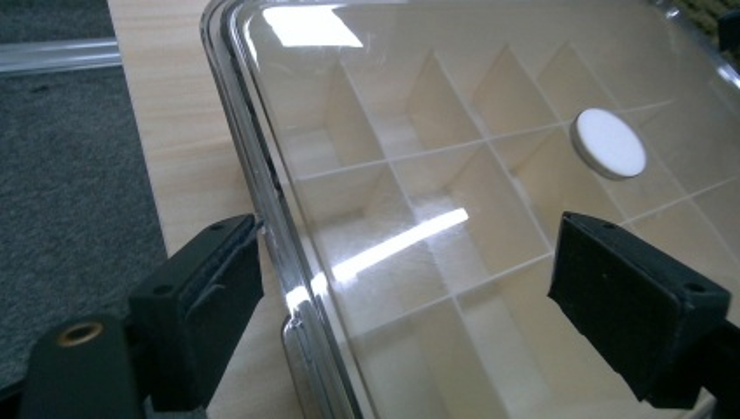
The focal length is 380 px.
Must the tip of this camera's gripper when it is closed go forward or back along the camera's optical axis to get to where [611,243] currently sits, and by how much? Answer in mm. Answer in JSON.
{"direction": "back", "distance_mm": 34}

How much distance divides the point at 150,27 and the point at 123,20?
16 millimetres

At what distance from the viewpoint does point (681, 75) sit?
24.9cm

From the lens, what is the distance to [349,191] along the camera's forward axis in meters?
0.178

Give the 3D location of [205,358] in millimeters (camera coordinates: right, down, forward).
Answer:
(-30, 27, 69)

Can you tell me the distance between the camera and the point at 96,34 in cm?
97.1

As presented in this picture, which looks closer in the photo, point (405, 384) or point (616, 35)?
point (405, 384)

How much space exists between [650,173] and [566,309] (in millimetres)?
190

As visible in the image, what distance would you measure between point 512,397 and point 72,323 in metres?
0.186

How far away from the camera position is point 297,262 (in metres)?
0.100

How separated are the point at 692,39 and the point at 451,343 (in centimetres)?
25.6

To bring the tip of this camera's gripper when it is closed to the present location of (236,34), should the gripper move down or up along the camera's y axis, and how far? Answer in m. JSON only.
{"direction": "up", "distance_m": 0.070}

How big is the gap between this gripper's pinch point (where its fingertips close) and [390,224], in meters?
0.067

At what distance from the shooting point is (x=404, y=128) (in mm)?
239

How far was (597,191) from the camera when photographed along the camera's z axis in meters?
0.202

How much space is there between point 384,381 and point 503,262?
8.7cm

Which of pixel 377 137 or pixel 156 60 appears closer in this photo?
pixel 377 137

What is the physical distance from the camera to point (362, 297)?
0.182 meters

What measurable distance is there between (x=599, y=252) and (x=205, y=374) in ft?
0.272

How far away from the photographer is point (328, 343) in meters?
0.094

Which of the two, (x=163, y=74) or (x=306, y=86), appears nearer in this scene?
(x=306, y=86)

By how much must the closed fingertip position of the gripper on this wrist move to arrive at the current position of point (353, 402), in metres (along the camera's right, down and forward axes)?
(-0.014, 0.039, -0.024)

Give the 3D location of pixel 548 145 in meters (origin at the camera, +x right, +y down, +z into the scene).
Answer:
(0.106, -0.038, 0.224)

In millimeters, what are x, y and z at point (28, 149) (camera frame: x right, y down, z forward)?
(-733, -130, 805)

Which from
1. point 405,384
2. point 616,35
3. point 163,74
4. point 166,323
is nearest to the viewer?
point 166,323

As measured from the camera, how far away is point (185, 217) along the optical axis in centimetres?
18.3

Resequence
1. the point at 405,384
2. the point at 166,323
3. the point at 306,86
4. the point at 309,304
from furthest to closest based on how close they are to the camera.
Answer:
the point at 306,86, the point at 405,384, the point at 309,304, the point at 166,323
